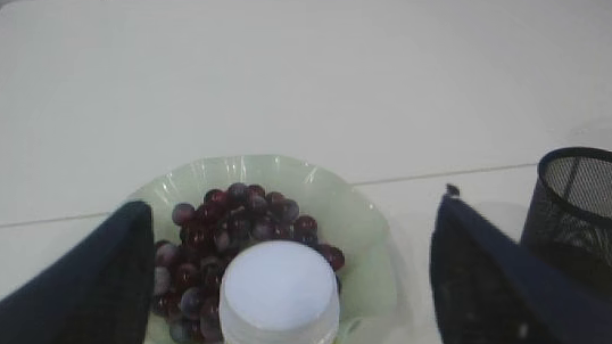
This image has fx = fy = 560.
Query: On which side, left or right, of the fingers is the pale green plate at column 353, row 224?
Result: right
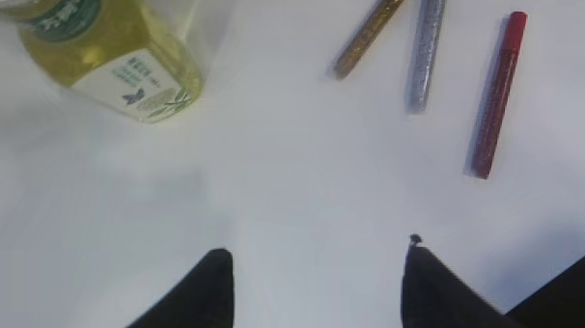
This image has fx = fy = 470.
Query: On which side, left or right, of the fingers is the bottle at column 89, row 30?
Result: left
